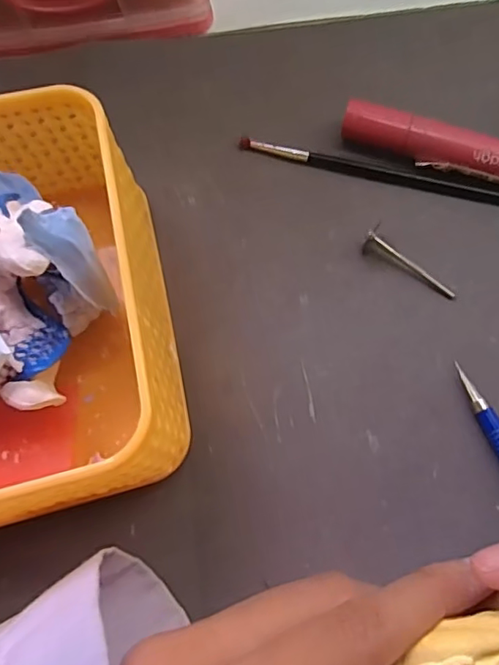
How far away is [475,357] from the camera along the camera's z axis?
0.676 ft

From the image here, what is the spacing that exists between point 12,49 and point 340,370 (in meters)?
0.227

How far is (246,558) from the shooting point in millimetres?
195

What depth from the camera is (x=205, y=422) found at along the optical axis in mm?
211

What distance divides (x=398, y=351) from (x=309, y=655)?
4.65 inches

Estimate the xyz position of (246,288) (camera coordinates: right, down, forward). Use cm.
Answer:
(0.1, -1.9, 22.6)

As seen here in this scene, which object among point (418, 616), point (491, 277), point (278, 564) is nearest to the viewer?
point (418, 616)

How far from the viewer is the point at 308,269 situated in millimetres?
226

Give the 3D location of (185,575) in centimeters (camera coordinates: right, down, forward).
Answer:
(-2.0, 8.4, 19.7)

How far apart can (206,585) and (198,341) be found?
0.288 feet

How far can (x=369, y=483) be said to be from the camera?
7.79 inches

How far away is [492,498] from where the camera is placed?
0.191m

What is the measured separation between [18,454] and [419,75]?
0.241m

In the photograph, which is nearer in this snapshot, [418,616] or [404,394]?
[418,616]

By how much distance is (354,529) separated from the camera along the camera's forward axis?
0.634ft

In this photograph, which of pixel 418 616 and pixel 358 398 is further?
pixel 358 398

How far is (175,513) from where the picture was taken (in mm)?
204

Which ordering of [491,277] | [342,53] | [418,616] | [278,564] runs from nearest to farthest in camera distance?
[418,616]
[278,564]
[491,277]
[342,53]

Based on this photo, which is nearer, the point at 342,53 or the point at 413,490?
the point at 413,490

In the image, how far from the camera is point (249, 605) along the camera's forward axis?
141mm

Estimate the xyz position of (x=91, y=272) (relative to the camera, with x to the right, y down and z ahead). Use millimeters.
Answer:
(-47, -19, 171)

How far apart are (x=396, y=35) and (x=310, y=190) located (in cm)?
10.4

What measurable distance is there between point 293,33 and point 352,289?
5.75 inches
